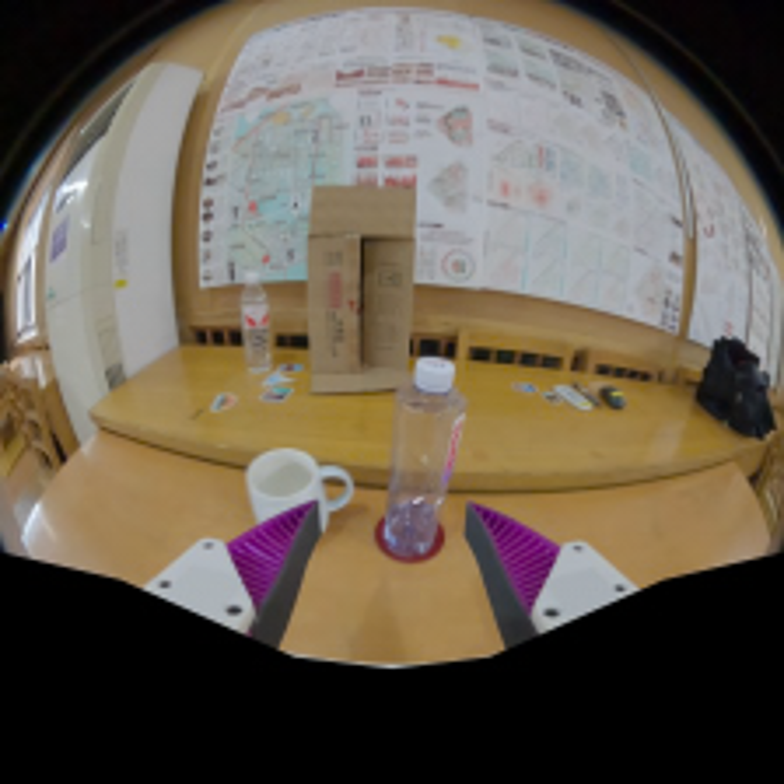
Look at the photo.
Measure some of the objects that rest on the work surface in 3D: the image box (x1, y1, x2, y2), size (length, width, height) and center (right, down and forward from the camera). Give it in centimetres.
1. white mug: [245, 448, 354, 532], [11.8, 8.4, 10.1], [-10.5, 13.3, 33.1] cm

